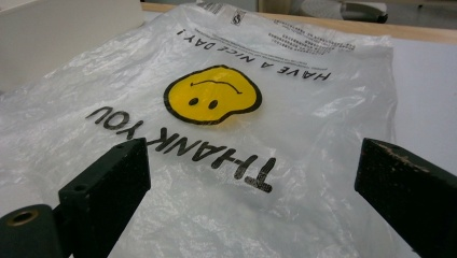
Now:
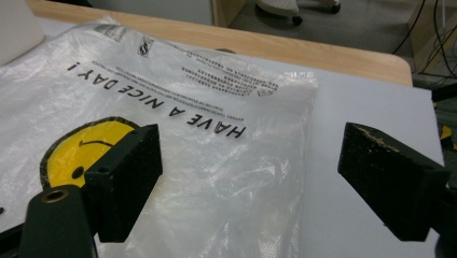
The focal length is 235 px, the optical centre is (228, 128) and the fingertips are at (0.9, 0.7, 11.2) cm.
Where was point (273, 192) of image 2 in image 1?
[363, 111]
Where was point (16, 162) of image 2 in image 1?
[144, 93]
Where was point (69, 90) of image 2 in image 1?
[178, 49]
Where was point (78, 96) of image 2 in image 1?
[185, 53]
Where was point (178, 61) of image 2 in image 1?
[266, 28]
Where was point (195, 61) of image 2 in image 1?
[281, 28]
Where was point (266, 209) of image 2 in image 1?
[359, 121]
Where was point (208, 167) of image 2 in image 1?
[301, 98]
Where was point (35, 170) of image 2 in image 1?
[159, 99]
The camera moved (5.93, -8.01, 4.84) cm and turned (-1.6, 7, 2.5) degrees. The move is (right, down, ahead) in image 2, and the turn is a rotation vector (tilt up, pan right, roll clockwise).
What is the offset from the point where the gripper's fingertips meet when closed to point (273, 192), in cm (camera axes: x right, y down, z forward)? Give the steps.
Match in image 1: (363, 111)
Lens distortion: small
Corrected for the turn = (363, 111) rotated by (1.6, -7, -2.5) degrees = (327, 101)
Disparity in y = 101 - 192 = -91 px
Pixels from centre = 101 - 128 = -27 px
Depth = (focal length · move down - pixels from centre · move ahead) / disparity = (235 · (-8.01) - (-27) · 4.84) / (-91) = (-1882.35 - (-130.68)) / (-91) = -1751.67 / (-91) = 19.2 cm
Right of the camera = (x - centre x) · depth / focal length = (273 - 228) · 19.2 / 235 = 3.7 cm
Down from the camera = (y - centre y) · depth / focal length = (192 - 128) · 19.2 / 235 = 5.2 cm
Offset = (right, down, depth) - fingertips = (3.7, 5.2, 19.2) - (0.9, 0.7, 11.2) = (2.8, 4.5, 8.0) cm
Between the fingers? no
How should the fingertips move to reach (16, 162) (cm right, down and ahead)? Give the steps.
Match in image 1: (144, 93)
Lens distortion: small
Corrected for the turn = (144, 93) rotated by (1.6, -7, -2.5) degrees = (108, 89)
Disparity in x = 108 - 16 = 92 px
Pixels from centre = 108 - 228 = -120 px
Depth = (focal length · move right - pixels from centre · move ahead) / disparity = (235 · 5.93 - (-120) · 4.84) / 92 = (1393.55 - (-580.8)) / 92 = 1974.35 / 92 = 21.5 cm
Right of the camera ≈ -19.6 cm
Down from the camera ≈ 3.1 cm
Offset = (right, down, depth) - fingertips = (-19.6, 3.1, 21.5) - (0.9, 0.7, 11.2) = (-20.5, 2.4, 10.3) cm
Between the fingers? no
